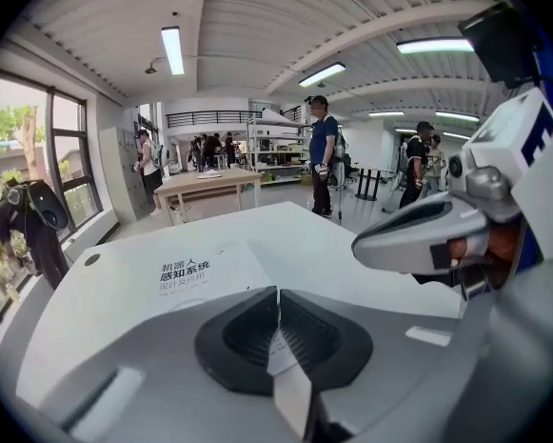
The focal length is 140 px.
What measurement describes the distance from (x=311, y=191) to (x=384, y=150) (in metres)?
4.082

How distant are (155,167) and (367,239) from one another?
3.371 meters

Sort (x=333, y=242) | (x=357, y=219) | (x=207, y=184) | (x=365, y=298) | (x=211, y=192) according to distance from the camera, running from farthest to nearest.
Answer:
(x=211, y=192)
(x=357, y=219)
(x=207, y=184)
(x=333, y=242)
(x=365, y=298)

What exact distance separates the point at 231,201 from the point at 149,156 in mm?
1982

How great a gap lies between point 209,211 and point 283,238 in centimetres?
280.4

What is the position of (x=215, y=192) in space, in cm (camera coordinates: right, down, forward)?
(-164.1, -76.6, 363.5)

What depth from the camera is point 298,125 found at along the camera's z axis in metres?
3.719

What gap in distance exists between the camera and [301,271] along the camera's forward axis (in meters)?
0.260

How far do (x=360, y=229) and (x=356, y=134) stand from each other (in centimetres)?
520.2

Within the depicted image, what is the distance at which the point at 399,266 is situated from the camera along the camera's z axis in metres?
0.084

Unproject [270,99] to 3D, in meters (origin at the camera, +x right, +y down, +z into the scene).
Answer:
(-0.166, -3.671, 3.505)

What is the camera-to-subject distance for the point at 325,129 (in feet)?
5.137

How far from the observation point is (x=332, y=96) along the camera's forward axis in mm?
3383

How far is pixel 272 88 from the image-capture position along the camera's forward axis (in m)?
2.957

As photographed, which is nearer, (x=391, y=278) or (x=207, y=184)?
(x=391, y=278)

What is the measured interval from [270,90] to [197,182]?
12.492 ft

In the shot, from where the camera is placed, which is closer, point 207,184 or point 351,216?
point 207,184

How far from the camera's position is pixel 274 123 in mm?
3482

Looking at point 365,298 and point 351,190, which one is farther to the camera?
point 351,190

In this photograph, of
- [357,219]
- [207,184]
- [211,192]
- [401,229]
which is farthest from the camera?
[211,192]

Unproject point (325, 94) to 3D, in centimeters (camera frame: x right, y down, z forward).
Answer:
(154.4, -391.0, 340.1)

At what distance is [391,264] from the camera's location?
0.295 ft

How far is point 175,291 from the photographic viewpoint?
7.60 inches
